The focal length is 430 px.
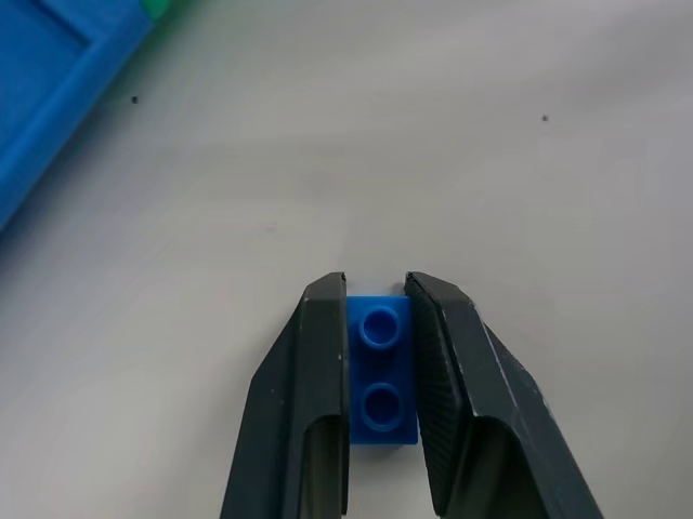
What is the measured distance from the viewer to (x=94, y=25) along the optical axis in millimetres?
92

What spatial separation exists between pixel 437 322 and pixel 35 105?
0.311 ft

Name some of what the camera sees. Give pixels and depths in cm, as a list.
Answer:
- blue block [381,372]: 8.7 cm

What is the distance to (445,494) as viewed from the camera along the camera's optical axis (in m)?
0.067

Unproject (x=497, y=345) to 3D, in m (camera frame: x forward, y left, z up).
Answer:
(0.069, -0.025, -0.014)

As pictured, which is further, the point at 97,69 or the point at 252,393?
the point at 97,69

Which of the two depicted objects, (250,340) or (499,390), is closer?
(499,390)

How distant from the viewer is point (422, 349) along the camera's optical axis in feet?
0.264

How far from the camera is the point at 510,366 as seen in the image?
0.217 ft

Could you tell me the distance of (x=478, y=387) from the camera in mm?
61

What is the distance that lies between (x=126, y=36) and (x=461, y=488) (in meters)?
0.116

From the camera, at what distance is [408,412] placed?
8.5cm

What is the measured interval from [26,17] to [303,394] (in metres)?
0.094

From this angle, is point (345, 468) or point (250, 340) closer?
point (345, 468)

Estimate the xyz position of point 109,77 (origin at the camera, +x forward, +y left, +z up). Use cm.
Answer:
(10.0, 5.6, 4.4)

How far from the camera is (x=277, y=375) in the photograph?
0.220 ft

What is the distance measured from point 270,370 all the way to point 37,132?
7.5cm

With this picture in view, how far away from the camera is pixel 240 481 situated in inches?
2.17
